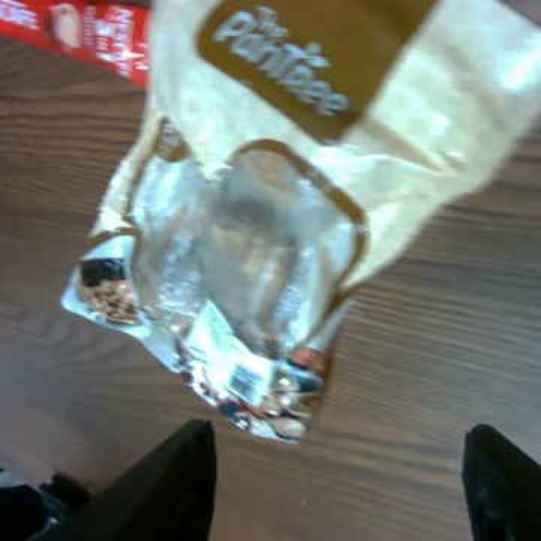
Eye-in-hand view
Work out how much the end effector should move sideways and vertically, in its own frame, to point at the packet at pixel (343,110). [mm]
The alignment correction needed for the packet at pixel (343,110) in the gripper's frame is 1 mm left and 52 mm up.
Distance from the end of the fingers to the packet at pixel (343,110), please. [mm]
The Euclidean distance from the gripper fingertips to the packet at pixel (343,110) is 107 mm.
